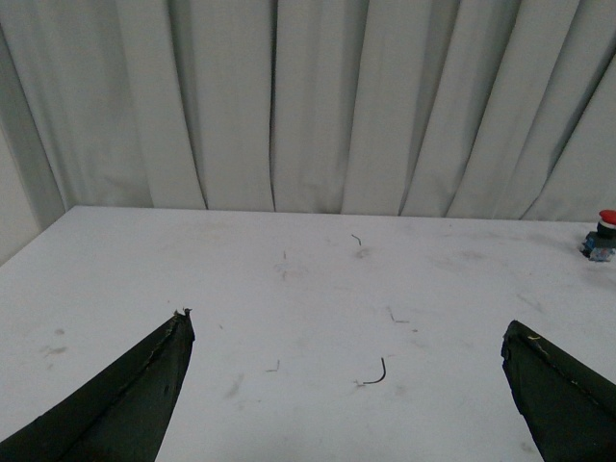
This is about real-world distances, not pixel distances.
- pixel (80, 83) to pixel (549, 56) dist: 65.5 centimetres
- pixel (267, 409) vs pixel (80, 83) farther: Pixel (80, 83)
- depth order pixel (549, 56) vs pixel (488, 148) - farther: Pixel (488, 148)
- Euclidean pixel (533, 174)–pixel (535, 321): 27.6 centimetres
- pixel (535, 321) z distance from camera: 47.7 centimetres
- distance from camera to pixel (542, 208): 68.0 centimetres
